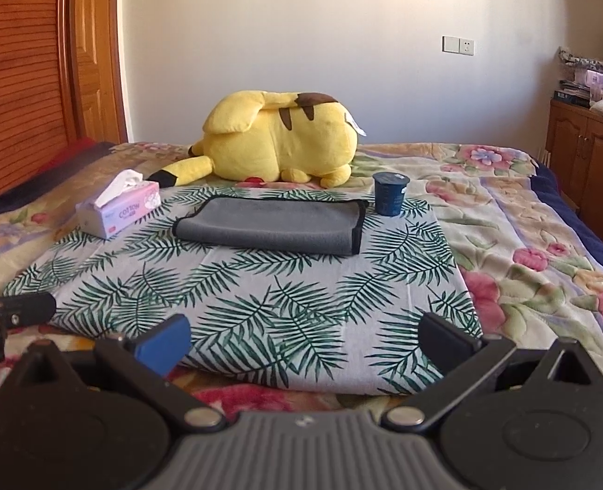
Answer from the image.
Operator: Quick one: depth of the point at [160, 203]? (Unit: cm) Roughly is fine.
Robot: approx. 63 centimeters
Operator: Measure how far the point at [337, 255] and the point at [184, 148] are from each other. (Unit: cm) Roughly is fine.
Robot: approx. 79 centimeters
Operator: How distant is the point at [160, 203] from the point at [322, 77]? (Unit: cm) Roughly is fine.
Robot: approx. 124 centimeters
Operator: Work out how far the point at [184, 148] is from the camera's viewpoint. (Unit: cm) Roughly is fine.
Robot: approx. 105 centimeters
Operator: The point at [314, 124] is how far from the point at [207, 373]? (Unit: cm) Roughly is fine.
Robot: approx. 59 centimeters
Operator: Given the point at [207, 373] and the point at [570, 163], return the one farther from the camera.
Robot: the point at [570, 163]
